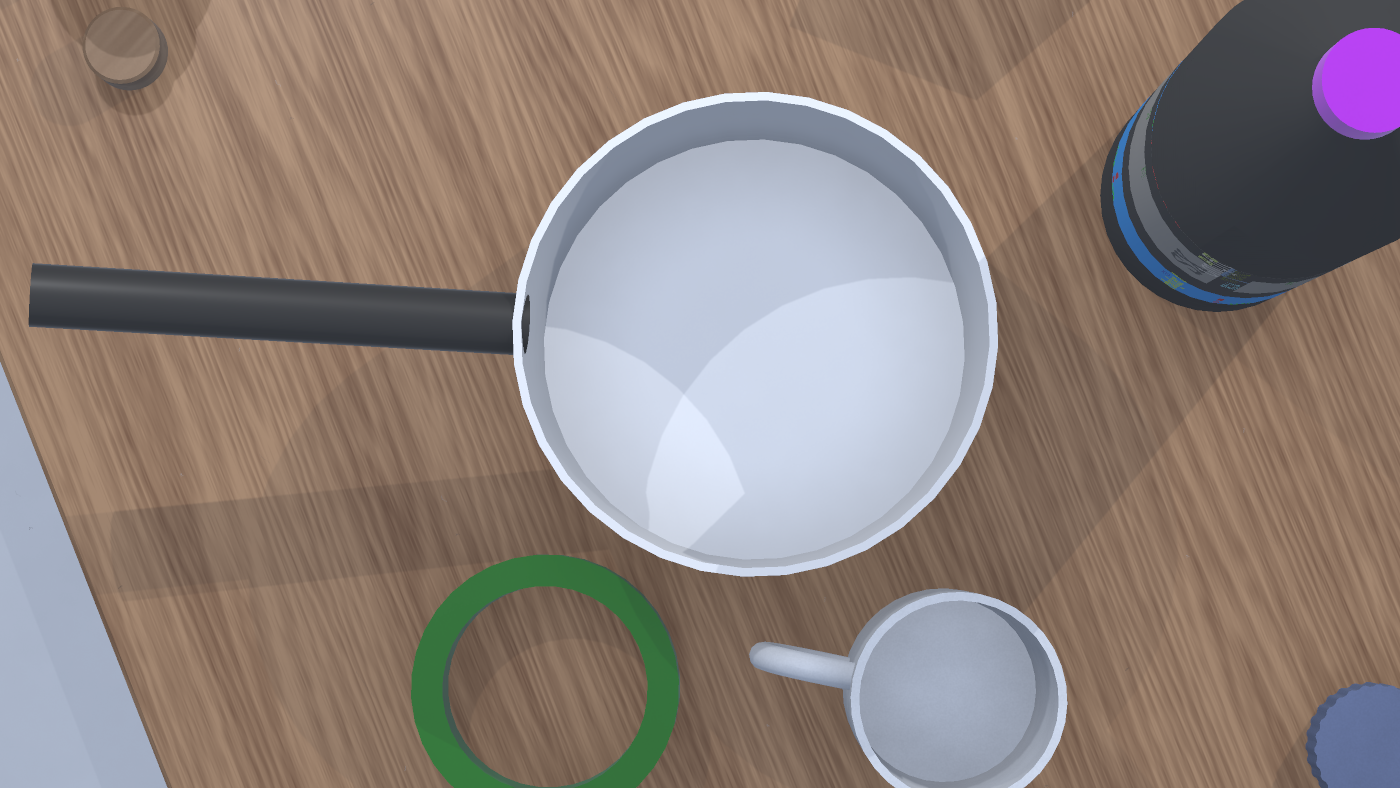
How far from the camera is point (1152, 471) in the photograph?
1.238m

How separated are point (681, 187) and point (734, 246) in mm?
30

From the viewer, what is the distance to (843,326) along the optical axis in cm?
123.8

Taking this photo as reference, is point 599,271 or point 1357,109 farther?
point 599,271

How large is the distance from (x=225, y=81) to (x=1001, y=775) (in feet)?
1.287

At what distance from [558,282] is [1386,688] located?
34.3 centimetres

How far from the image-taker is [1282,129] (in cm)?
96.9

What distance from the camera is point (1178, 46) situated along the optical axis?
1.246 metres

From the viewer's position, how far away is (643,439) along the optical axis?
123.7 centimetres

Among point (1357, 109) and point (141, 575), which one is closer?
point (1357, 109)

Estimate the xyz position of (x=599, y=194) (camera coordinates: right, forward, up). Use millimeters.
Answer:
(-37, 1216, 74)

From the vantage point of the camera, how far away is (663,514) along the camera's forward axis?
4.055 feet

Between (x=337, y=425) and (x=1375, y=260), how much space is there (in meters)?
0.398

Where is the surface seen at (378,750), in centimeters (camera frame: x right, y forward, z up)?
(-12.1, 123.7, -13.4)

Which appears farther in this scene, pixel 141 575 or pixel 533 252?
pixel 141 575

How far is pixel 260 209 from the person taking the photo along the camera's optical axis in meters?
1.247

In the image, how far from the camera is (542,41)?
49.17 inches
